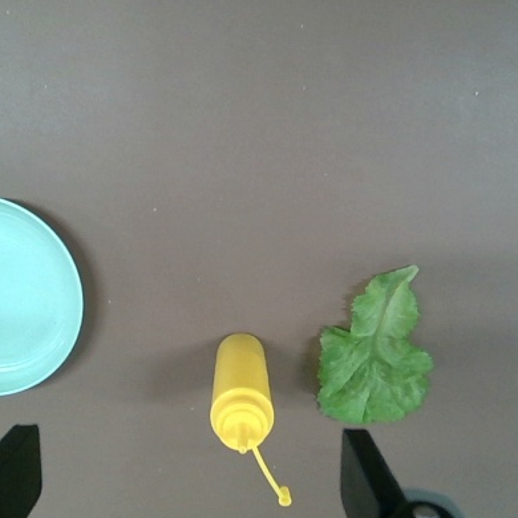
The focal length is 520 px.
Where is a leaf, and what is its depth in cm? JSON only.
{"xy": [377, 355], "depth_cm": 50.0}
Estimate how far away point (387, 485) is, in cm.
11.6
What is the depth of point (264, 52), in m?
0.464
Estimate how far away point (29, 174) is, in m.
0.487
